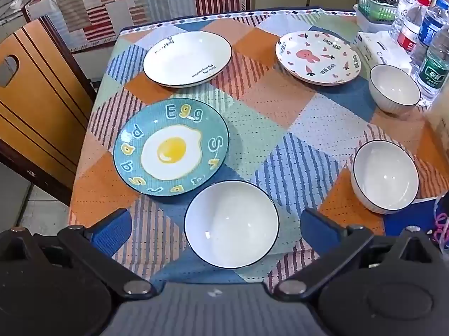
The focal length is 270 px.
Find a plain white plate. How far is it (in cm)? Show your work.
Position in the image: (187, 59)
Endpoints: (144, 72), (231, 46)
Apparent size = √((231 − 144)² + (72 − 46)²) = 91 px
Actual size ≈ 20.2 cm
Depth = focal length × actual size ÷ apparent size = 270 × 20.2 ÷ 91 = 59.9 cm
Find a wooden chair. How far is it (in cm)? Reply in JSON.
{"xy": [22, 100], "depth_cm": 52.6}
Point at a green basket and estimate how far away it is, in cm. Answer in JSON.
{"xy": [375, 7], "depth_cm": 52.6}
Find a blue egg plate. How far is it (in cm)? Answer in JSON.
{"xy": [171, 152], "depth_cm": 45.2}
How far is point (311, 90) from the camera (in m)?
0.510
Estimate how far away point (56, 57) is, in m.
0.626
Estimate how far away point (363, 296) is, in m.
0.050
